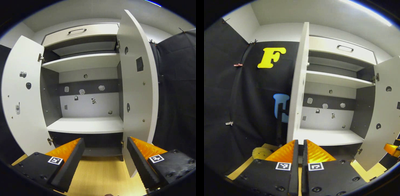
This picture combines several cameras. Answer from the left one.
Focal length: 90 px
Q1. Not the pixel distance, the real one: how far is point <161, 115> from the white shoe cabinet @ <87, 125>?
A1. 76 cm

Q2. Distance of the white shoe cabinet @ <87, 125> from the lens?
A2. 51 cm

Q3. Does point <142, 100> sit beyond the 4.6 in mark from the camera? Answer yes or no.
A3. yes

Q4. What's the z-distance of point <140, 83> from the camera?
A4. 19 cm

